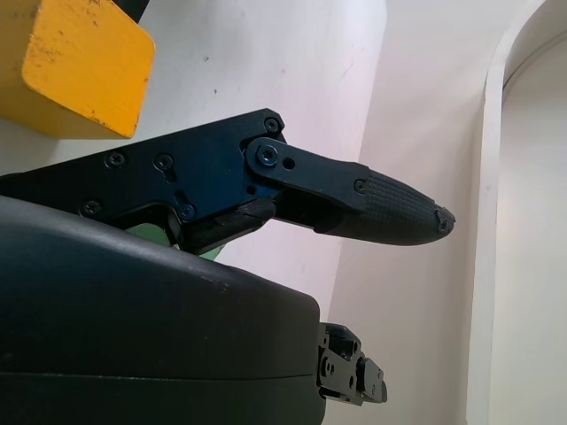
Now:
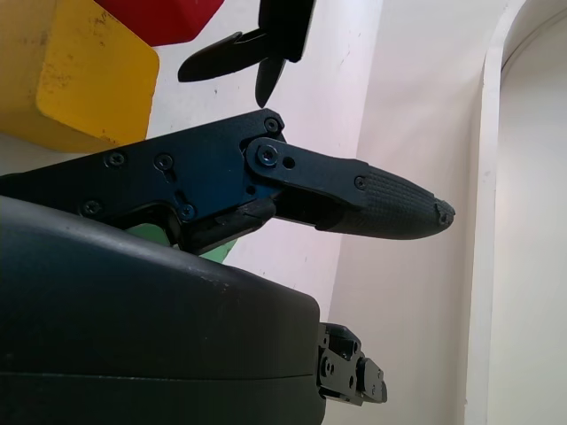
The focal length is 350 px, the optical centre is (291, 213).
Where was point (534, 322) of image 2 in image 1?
[536, 342]
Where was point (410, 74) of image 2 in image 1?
[413, 90]
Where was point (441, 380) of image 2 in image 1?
[439, 398]
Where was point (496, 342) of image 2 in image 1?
[496, 361]
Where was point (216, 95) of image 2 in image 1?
[216, 95]
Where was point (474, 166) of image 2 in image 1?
[475, 180]
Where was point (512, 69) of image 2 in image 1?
[513, 88]
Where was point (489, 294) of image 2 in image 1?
[489, 310]
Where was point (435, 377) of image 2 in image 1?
[433, 395]
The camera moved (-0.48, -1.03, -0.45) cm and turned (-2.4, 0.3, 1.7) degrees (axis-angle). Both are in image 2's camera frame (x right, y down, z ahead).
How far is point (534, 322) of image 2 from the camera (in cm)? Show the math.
Match in image 1: (536, 342)
Lens distortion: small
Without the rotation = (536, 342) rotated by (2.4, -0.3, -1.7) degrees = (533, 318)
Parallax in y = 318 − 322 = -4 px, too small to triangulate
Estimated depth ≈ 65.3 cm
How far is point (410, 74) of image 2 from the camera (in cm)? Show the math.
Match in image 1: (413, 90)
Lens distortion: small
Without the rotation = (413, 90) rotated by (2.4, -0.3, -1.7) degrees = (409, 70)
Parallax in y = 70 − 74 = -4 px, too small to triangulate
Estimated depth ≈ 86.0 cm
